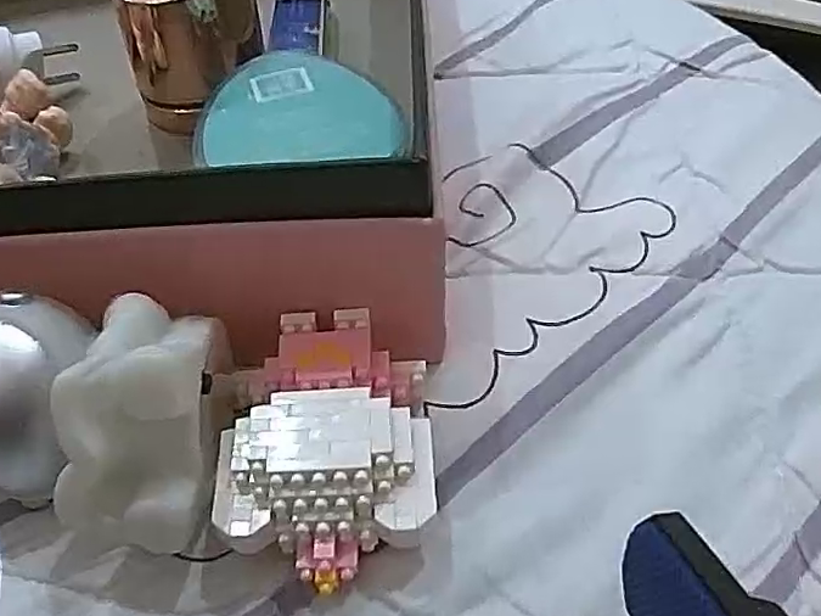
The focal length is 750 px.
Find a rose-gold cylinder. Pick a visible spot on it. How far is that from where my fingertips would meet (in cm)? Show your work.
Where the fingertips would meet: pixel (311, 515), depth: about 12.9 cm
Rose-gold cylinder: pixel (187, 14), depth: about 21.4 cm
Ahead = object depth - fingertip depth = 21.4 - 12.9 = 8.5 cm
Right of the fingertips: about -3.7 cm
Down from the fingertips: about -12.5 cm
Straight-line distance = sqrt(ahead^2 + right^2 + down^2) = sqrt(8.5^2 + (-3.7)^2 + (-12.5)^2) = 15.6 cm
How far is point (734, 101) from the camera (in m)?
0.227
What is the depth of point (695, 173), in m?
0.206
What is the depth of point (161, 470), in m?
0.140
